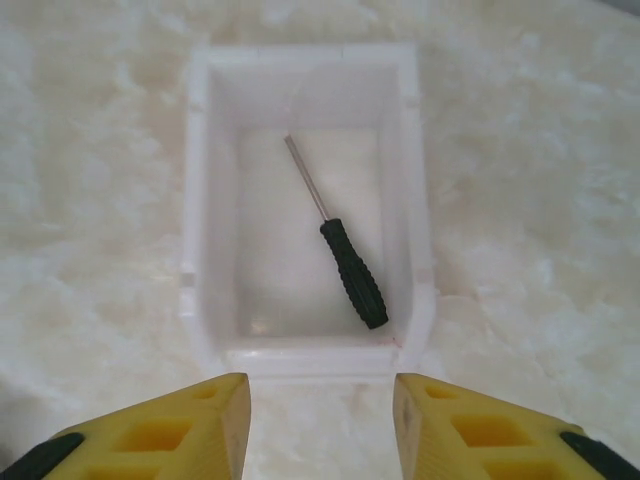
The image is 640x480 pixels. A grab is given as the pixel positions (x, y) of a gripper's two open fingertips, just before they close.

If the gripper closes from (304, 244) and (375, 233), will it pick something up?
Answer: No

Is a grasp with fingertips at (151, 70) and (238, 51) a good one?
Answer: No

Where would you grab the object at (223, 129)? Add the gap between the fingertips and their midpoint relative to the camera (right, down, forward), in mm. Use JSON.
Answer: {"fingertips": [[164, 212], [258, 197]], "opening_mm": 54, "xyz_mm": [-62, -22, 224]}

